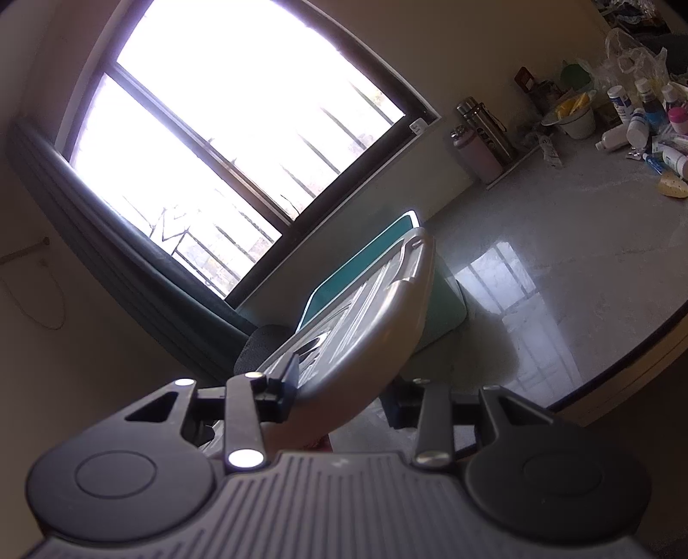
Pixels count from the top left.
**From the camera's viewpoint, is the point at x=439, y=410 closer in than the point at x=508, y=43? Yes or no?**
yes

**Please tell me the depth of the point at x=204, y=308 as seen from the camera. I need it in centimetres. Tell me briefly.**
That's 125.5cm.

**How far away does the point at x=334, y=126 sit from the point where this was shot? I need it in centimetres. Tell me briefly.**
Looks like 110.1cm.

**Looking at this photo, is the point at x=454, y=96 farther from the camera than the point at x=265, y=290? Yes or no?**
no

**How far away from the viewer does the point at x=562, y=96 sit? I need it in centimetres. Tell me briefly.**
The camera is 60.3cm from the point at x=562, y=96.

